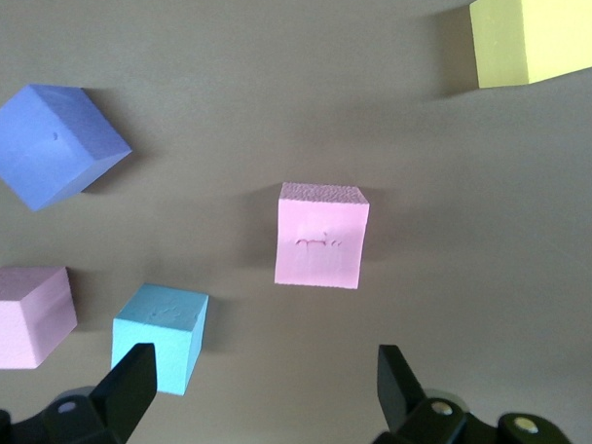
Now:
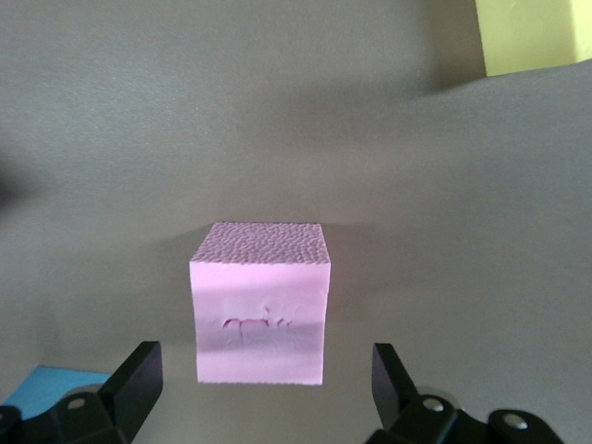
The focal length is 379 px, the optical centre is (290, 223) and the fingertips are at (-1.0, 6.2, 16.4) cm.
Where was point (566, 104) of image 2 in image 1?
[534, 110]
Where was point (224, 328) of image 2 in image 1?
[296, 245]
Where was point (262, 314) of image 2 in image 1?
[322, 237]
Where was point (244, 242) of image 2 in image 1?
[309, 192]
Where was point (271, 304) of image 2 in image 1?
[328, 230]
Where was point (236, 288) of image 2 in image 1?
[307, 218]
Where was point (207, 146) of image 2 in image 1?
[281, 128]
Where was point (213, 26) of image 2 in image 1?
[293, 46]
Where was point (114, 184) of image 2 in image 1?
[214, 151]
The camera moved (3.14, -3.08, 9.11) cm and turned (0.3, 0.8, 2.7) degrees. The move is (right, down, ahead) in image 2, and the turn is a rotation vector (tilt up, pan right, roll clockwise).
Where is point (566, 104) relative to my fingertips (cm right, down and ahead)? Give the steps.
Same point in image 1: (534, 110)
Lens distortion: small
Without the rotation = (534, 110) rotated by (-0.3, -0.8, -2.7) degrees = (521, 102)
Parallax in x = 521 - 566 = -45 px
Pixels from centre = 521 - 290 = 231 px
Depth = (focal length × move right - pixels from centre × move ahead) / parallax = (379 × 3.14 - 231 × 9.11) / (-45) = (1190.06 - 2104.41) / (-45) = -914.35 / (-45) = 20.3 cm
Right of the camera ≈ 15.0 cm
Down from the camera ≈ -6.4 cm
Offset = (right, down, depth) - fingertips = (15.0, -6.4, 20.3) - (-1.0, 6.2, 16.4) = (16.0, -12.6, 3.9) cm
Between the fingers? no
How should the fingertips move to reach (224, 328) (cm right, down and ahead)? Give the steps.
Same point in image 1: (296, 245)
Lens distortion: small
Without the rotation = (296, 245) rotated by (-0.3, -0.8, -2.7) degrees = (292, 247)
Parallax in y = 247 - 328 = -81 px
Pixels from centre = 247 - 223 = 24 px
Depth = (focal length × move down - pixels from centre × move ahead) / parallax = (379 × (-3.08) - 24 × 9.11) / (-81) = (-1167.32 - 218.64) / (-81) = -1385.96 / (-81) = 17.1 cm
Right of the camera = (x - centre x) × depth / focal length = (224 - 290) × 17.1 / 379 = -3.0 cm
Down from the camera = (y - centre y) × depth / focal length = (328 - 223) × 17.1 / 379 = 4.7 cm
Offset = (right, down, depth) - fingertips = (-3.0, 4.7, 17.1) - (-1.0, 6.2, 16.4) = (-2.0, -1.5, 0.7) cm
Between the fingers? maybe
